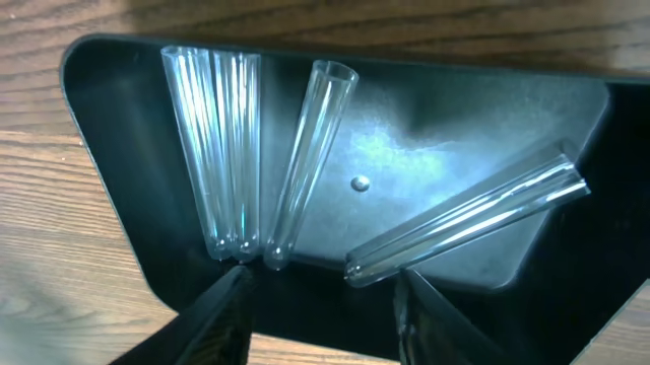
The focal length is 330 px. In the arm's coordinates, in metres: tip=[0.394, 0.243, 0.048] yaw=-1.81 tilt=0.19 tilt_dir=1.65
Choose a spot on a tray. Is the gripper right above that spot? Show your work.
Tray: at (121, 152)
Spot straight below the gripper: (352, 182)
Error right in the image: about -0.083 m
Error up in the image: about 0.022 m
Image right, in the arm's axes = (cos(yaw), sin(yaw)) = (cos(-1.81), sin(-1.81)) = (-0.237, -0.972)
Image up, in the arm's axes = (-sin(yaw), cos(yaw)) = (0.972, -0.237)
Move = error right * image right + error up * image up = -0.083 * (-0.237, -0.972) + 0.022 * (0.972, -0.237) = (0.041, 0.075) m
Target = tip + move = (0.394, 0.243) + (0.041, 0.075) = (0.435, 0.318) m
Distance to move = sqrt(0.041^2 + 0.075^2) = 0.085 m
Lined up (within 0.02 m)? 0.085 >= 0.02, so no
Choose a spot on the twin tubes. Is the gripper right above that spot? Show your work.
Twin tubes: at (225, 152)
Spot straight below the gripper: (352, 182)
Error right in the image: about -0.058 m
Error up in the image: about 0.010 m
Image right, in the arm's axes = (cos(yaw), sin(yaw)) = (cos(-1.81), sin(-1.81)) = (-0.237, -0.972)
Image up, in the arm's axes = (-sin(yaw), cos(yaw)) = (0.972, -0.237)
Move = error right * image right + error up * image up = -0.058 * (-0.237, -0.972) + 0.010 * (0.972, -0.237) = (0.023, 0.054) m
Target = tip + move = (0.394, 0.243) + (0.023, 0.054) = (0.417, 0.297) m
Distance to move = sqrt(0.023^2 + 0.054^2) = 0.059 m
Lined up (within 0.02 m)? 0.059 >= 0.02, so no
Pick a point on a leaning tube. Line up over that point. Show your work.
Leaning tube: at (309, 152)
Spot straight below the gripper: (352, 182)
Error right in the image: about -0.020 m
Error up in the image: about 0.013 m
Image right, in the arm's axes = (cos(yaw), sin(yaw)) = (cos(-1.81), sin(-1.81)) = (-0.237, -0.972)
Image up, in the arm's axes = (-sin(yaw), cos(yaw)) = (0.972, -0.237)
Move = error right * image right + error up * image up = -0.020 * (-0.237, -0.972) + 0.013 * (0.972, -0.237) = (0.017, 0.016) m
Target = tip + move = (0.394, 0.243) + (0.017, 0.016) = (0.411, 0.259) m
Distance to move = sqrt(0.017^2 + 0.016^2) = 0.023 m
Lined up to begin with (within 0.02 m)? 0.023 >= 0.02, so no
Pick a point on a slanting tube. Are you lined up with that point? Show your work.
Slanting tube: at (467, 219)
Spot straight below the gripper: (352, 182)
Error right in the image: about 0.054 m
Error up in the image: about -0.013 m
Image right, in the arm's axes = (cos(yaw), sin(yaw)) = (cos(-1.81), sin(-1.81)) = (-0.237, -0.972)
Image up, in the arm's axes = (-sin(yaw), cos(yaw)) = (0.972, -0.237)
Move = error right * image right + error up * image up = 0.054 * (-0.237, -0.972) + (-0.013) * (0.972, -0.237) = (-0.025, -0.049) m
Target = tip + move = (0.394, 0.243) + (-0.025, -0.049) = (0.369, 0.194) m
Distance to move = sqrt((-0.025)^2 + (-0.049)^2) = 0.055 m
Lined up (within 0.02 m)? 0.055 >= 0.02, so no
